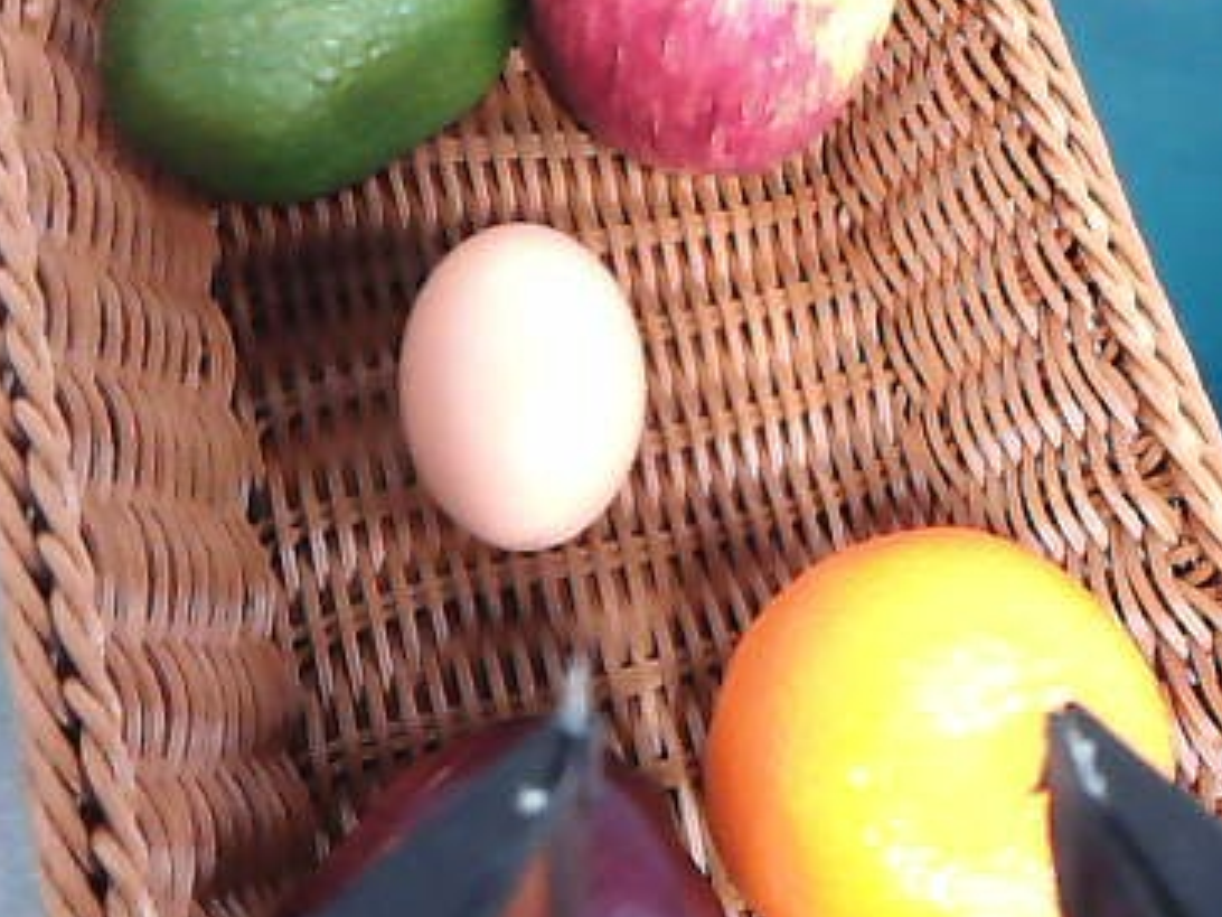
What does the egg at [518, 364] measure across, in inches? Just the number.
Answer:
1.7
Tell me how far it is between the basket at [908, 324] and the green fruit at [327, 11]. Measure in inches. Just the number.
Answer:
5.1
